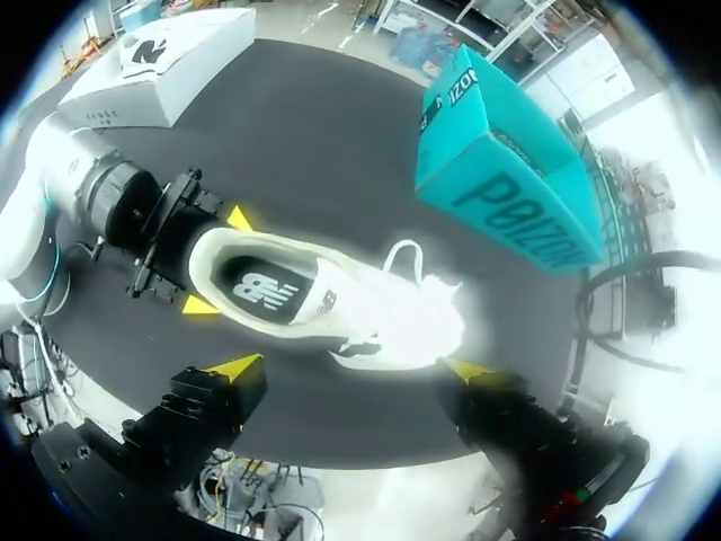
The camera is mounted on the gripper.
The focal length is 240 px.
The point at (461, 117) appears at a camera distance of 22 cm.
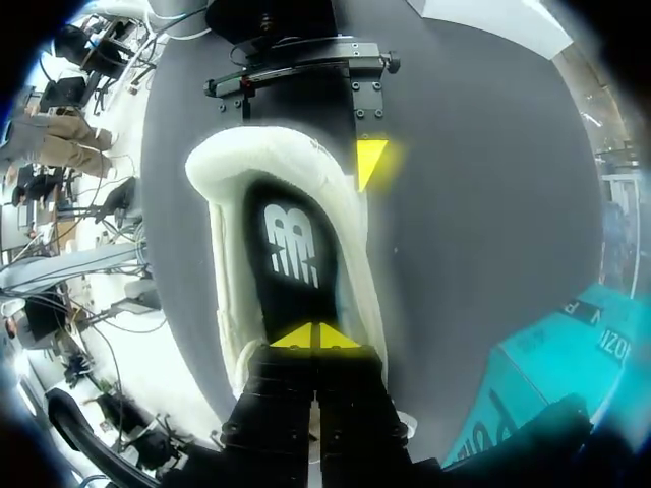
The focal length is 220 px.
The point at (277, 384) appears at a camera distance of 7 cm.
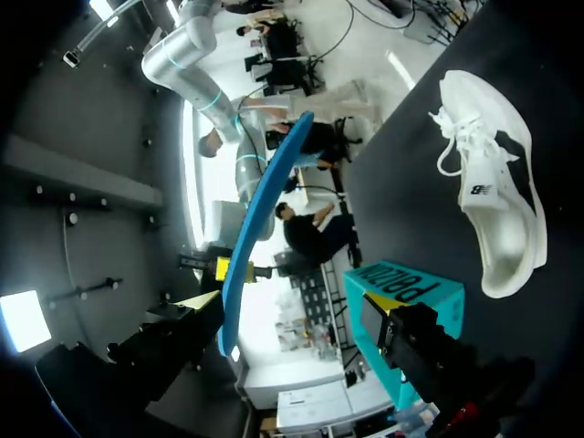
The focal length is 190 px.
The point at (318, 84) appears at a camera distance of 267 cm.
